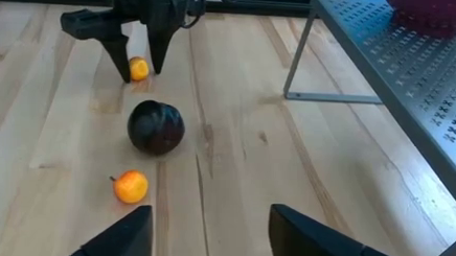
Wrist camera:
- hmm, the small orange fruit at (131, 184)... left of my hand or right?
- Going by the photo, left.
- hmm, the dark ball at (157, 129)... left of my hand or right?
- Going by the photo, left.
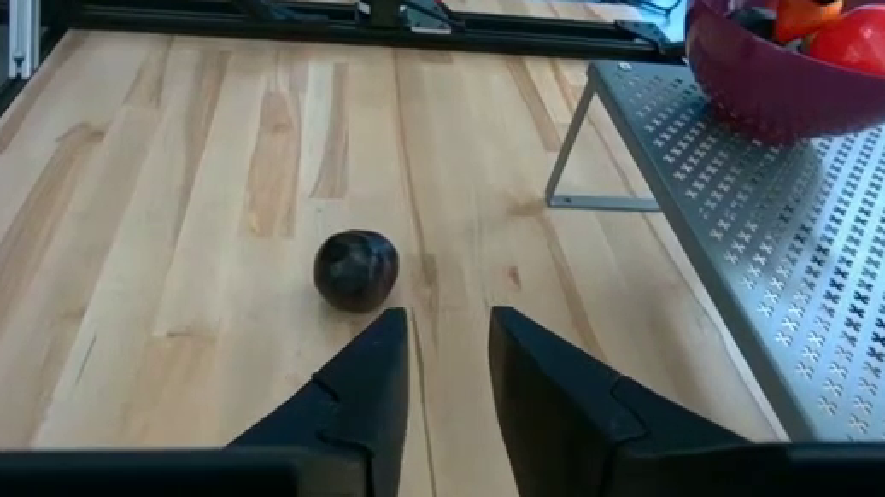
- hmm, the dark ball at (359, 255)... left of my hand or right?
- Going by the photo, left.
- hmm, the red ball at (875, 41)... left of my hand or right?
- Going by the photo, right.
